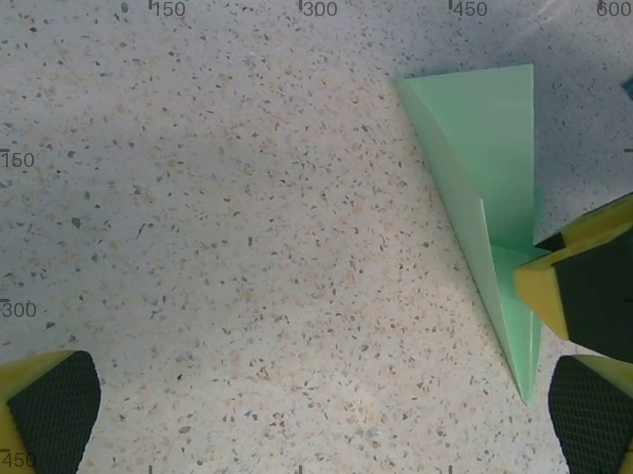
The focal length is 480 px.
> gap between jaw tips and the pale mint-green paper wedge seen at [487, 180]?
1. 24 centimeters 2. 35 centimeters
1
